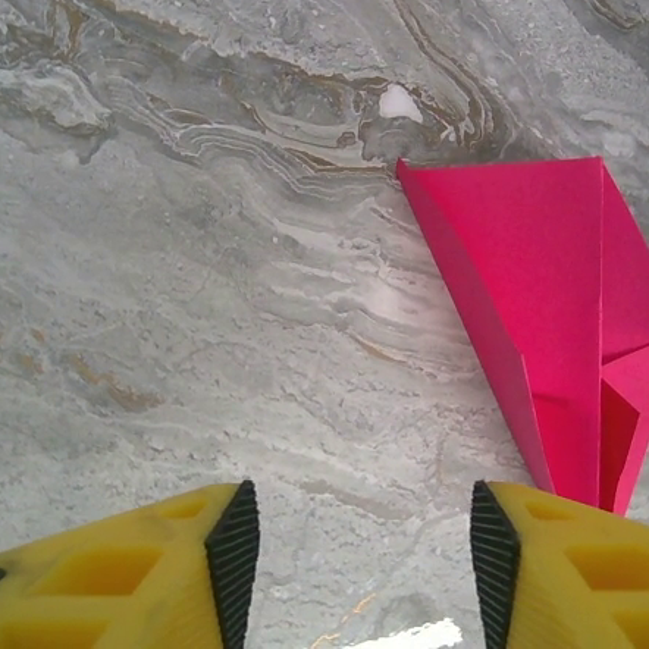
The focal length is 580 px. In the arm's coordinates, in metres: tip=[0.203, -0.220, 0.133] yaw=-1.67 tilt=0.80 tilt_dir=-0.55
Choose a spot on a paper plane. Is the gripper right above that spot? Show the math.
Paper plane: at (586, 425)
Spot straight below the gripper: (224, 477)
Gap right in the image ≈ 0.130 m
Gap up in the image ≈ 0.018 m
Image right, in the arm's axes = (cos(yaw), sin(yaw)) = (cos(-1.67), sin(-1.67)) = (-0.099, -0.995)
Image up, in the arm's axes = (-sin(yaw), cos(yaw)) = (0.995, -0.099)
Move = gap right × image right + gap up × image up = 0.130 × (-0.099, -0.995) + 0.018 × (0.995, -0.099) = (0.005, -0.131) m
Goal = tip + move = (0.203, -0.220) + (0.005, -0.131) = (0.208, -0.351) m
Length of the move = √(0.005² + (-0.131)²) = 0.131 m
Lined up (within 0.02 m)? 0.131 ≥ 0.02, so no
